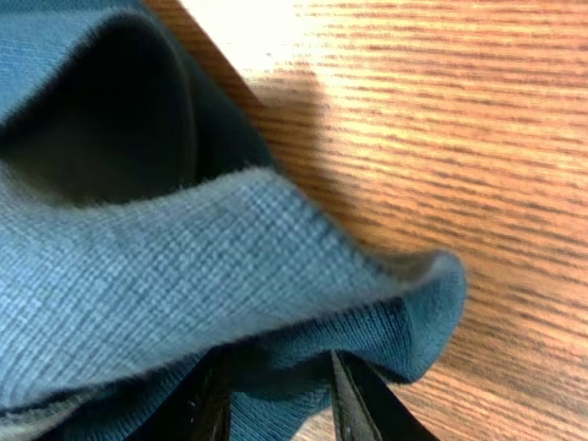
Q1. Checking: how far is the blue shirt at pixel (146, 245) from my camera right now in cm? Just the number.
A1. 6.1

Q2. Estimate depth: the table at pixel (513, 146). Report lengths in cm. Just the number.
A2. 8.8

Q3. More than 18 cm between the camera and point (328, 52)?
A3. no

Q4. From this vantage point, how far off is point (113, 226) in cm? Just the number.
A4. 6.3

